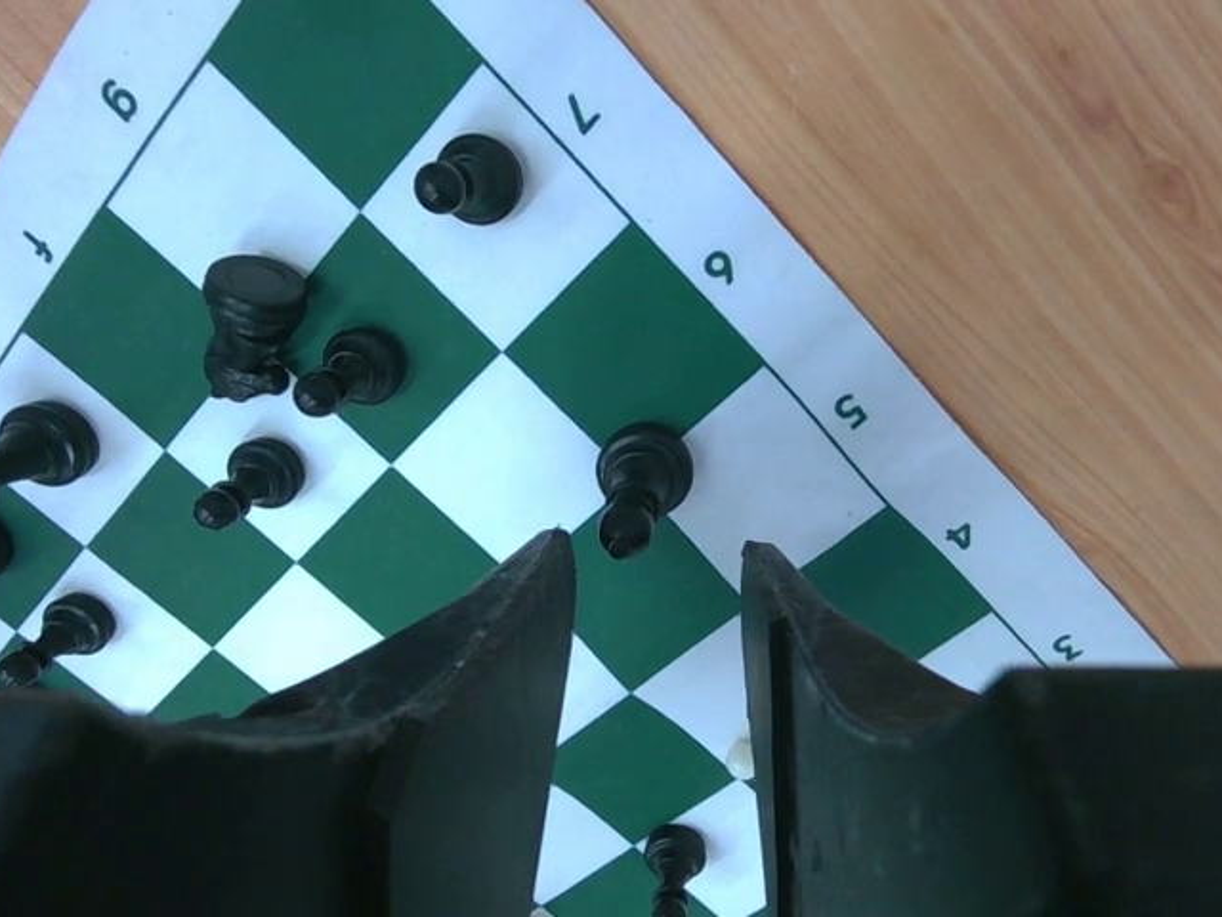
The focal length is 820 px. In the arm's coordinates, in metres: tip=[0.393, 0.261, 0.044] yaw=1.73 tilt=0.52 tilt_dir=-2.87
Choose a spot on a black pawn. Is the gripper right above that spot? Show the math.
Black pawn: at (472, 182)
Going straight down, the gripper lands at: (659, 532)
Gap right in the picture ~ -0.031 m
Gap up in the picture ~ 0.064 m
Picture right, in the arm's axes = (cos(yaw), sin(yaw)) = (cos(1.73), sin(1.73)) = (-0.159, 0.987)
Picture up, in the arm's axes = (-sin(yaw), cos(yaw)) = (-0.987, -0.159)
Move = gap right * picture right + gap up * picture up = -0.031 * (-0.159, 0.987) + 0.064 * (-0.987, -0.159) = (-0.058, -0.041) m
Target = tip + move = (0.393, 0.261) + (-0.058, -0.041) = (0.335, 0.220) m
Length of the move = sqrt((-0.058)**2 + (-0.041)**2) = 0.071 m
Lined up (within 0.02 m)? 0.071 >= 0.02, so no
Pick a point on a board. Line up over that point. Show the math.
Board: at (231, 128)
Going straight down, the gripper lands at: (659, 532)
Gap right in the picture ~ -0.080 m
Gap up in the picture ~ 0.074 m
Picture right, in the arm's axes = (cos(yaw), sin(yaw)) = (cos(1.73), sin(1.73)) = (-0.159, 0.987)
Picture up, in the arm's axes = (-sin(yaw), cos(yaw)) = (-0.987, -0.159)
Move = gap right * picture right + gap up * picture up = -0.080 * (-0.159, 0.987) + 0.074 * (-0.987, -0.159) = (-0.060, -0.091) m
Target = tip + move = (0.393, 0.261) + (-0.060, -0.091) = (0.333, 0.170) m
Length of the move = sqrt((-0.060)**2 + (-0.091)**2) = 0.109 m
Already lined up (within 0.02 m)? 0.109 >= 0.02, so no
